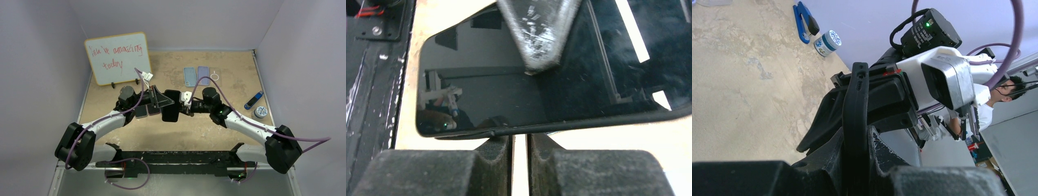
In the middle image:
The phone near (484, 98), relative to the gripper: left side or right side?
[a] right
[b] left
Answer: b
